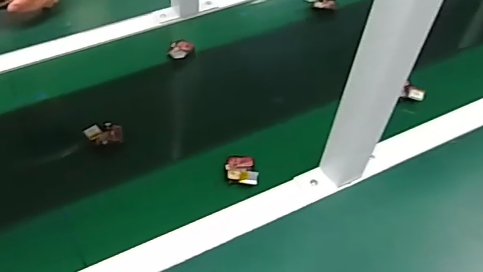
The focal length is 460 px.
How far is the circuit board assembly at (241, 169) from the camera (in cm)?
59.7
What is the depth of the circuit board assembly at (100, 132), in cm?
64.4
